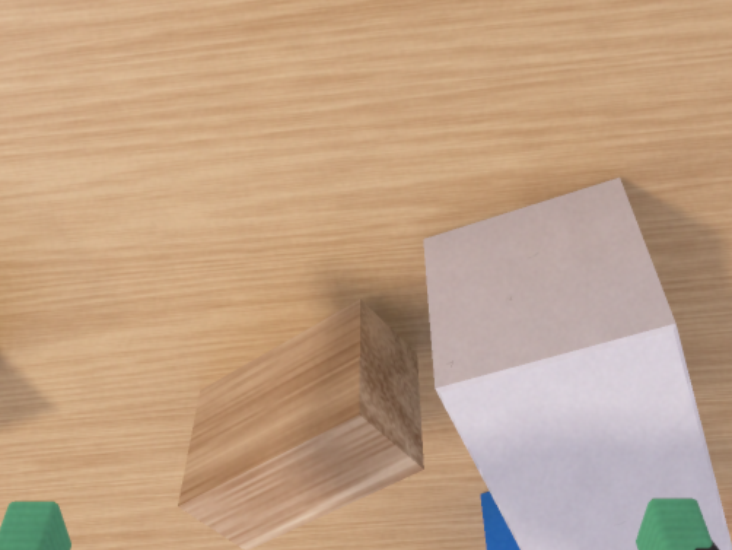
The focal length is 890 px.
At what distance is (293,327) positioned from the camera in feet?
0.70

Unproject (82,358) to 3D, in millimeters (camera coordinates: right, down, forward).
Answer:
(-70, 21, 221)

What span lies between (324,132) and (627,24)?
0.201ft

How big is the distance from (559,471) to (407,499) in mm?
91

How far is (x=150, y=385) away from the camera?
0.746 ft

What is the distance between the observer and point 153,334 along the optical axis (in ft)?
0.71

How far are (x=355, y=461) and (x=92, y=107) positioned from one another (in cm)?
9.1

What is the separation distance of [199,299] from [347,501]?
0.06 metres

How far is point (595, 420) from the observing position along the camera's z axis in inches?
6.56

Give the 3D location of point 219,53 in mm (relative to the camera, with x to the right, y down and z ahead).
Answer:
(-28, -42, 167)

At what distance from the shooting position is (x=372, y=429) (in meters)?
0.18

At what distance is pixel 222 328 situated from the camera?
0.702 ft

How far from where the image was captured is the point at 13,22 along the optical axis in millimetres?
163

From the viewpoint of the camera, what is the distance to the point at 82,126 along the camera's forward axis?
177 millimetres
